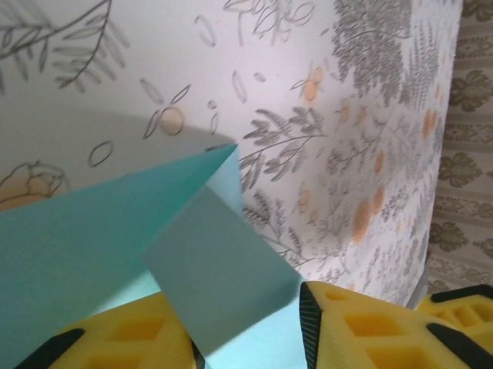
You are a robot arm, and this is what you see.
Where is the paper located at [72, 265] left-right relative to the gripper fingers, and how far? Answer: left: 51 millimetres
